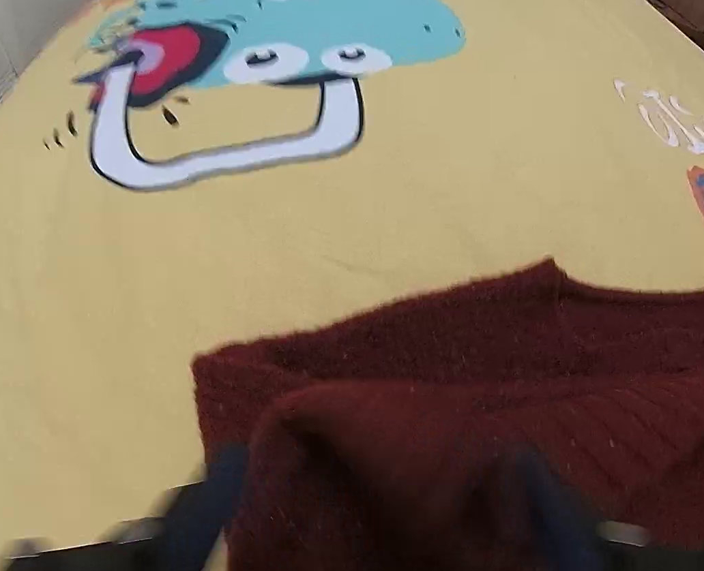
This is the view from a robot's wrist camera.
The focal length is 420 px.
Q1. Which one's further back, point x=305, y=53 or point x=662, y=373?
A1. point x=305, y=53

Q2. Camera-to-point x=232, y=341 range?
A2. 219 millimetres

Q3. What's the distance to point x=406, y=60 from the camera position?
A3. 375 millimetres

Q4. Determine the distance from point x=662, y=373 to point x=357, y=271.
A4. 180 millimetres

